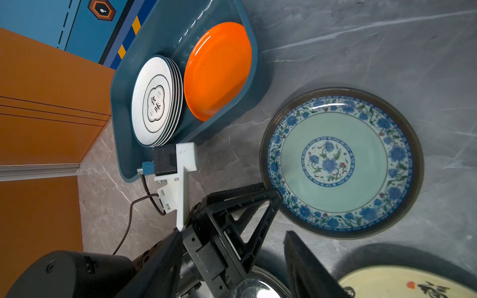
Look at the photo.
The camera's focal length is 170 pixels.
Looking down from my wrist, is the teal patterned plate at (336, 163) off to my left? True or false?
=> false
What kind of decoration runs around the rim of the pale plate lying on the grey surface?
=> It has a band of blue flowers around the rim.
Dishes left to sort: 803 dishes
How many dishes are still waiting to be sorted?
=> 803 dishes
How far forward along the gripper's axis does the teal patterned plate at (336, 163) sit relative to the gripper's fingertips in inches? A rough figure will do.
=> approximately 4 in
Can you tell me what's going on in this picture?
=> A black robotic gripper hovers over a grey marbled surface with a floral-patterned plate, part of another plate, and a blue bin holding an orange dish and a stack of white plates.
